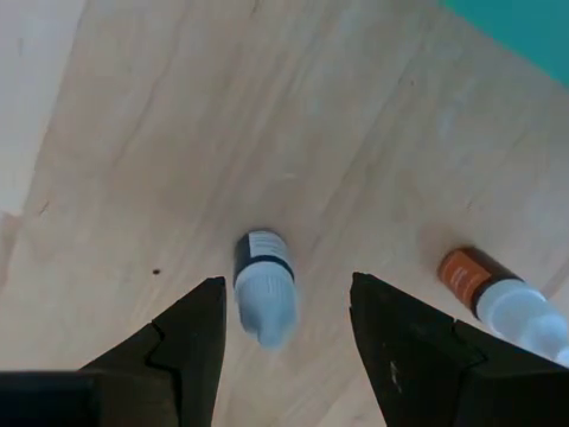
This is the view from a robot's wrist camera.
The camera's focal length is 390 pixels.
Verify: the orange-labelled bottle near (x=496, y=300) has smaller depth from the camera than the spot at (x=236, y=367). yes
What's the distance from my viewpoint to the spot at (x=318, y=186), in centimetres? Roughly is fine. 13 centimetres
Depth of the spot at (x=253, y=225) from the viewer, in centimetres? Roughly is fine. 13 centimetres
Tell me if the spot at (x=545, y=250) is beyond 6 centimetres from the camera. yes
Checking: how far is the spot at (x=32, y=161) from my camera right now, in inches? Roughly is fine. 5 inches
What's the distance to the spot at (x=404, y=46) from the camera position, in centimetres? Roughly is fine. 12 centimetres
